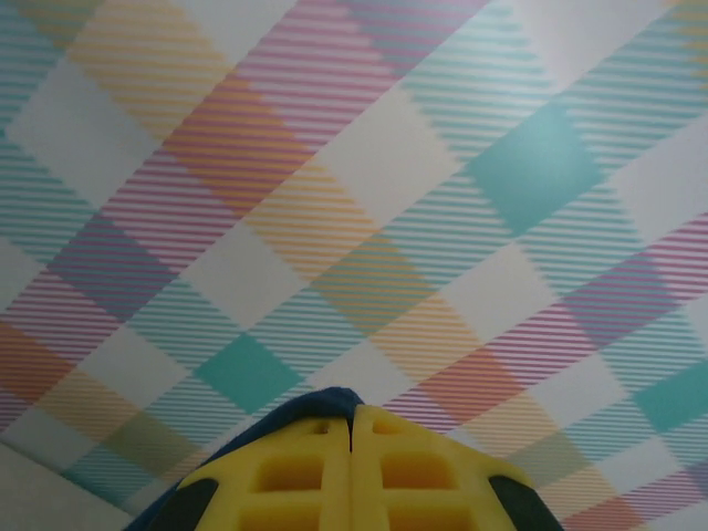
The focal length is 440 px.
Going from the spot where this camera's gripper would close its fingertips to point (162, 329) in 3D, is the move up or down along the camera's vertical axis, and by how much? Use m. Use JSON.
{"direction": "down", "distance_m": 0.028}

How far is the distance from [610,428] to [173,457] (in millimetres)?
534

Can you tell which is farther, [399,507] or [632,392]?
[632,392]

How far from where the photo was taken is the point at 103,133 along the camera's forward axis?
0.341 meters

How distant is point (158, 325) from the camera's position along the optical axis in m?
0.436

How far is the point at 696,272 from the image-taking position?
1.335 feet

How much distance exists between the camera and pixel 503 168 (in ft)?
1.172

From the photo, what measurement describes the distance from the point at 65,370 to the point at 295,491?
1.666 ft

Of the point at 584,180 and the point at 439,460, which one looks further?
the point at 584,180

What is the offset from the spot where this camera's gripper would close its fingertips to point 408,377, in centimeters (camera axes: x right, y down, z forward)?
(6.6, 8.5, 38.0)

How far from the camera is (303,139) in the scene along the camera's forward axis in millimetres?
345

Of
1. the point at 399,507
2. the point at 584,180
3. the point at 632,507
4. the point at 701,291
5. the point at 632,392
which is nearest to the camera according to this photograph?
the point at 399,507

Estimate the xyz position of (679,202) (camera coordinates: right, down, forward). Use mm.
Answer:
(288, -55, 372)

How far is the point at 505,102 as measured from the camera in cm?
33.1

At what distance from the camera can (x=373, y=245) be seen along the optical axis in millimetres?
392

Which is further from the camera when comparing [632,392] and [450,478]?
[632,392]

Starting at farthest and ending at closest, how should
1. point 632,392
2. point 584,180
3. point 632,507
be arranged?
point 632,507, point 632,392, point 584,180

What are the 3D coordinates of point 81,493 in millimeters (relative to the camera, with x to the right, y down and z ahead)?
(-339, 289, 547)

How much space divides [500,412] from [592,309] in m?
0.160

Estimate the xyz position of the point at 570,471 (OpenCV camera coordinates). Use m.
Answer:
(0.289, 0.266, 0.558)

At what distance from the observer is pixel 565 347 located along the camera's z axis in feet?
1.485

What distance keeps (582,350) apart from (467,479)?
0.458m

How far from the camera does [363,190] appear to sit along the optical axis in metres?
0.366

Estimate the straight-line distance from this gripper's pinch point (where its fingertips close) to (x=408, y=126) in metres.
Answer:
0.290

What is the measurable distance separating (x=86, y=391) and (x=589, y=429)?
1.919ft

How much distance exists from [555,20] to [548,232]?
16.9 cm

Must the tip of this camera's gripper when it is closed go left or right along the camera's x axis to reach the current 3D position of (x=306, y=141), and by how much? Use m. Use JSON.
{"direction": "left", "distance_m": 0.033}
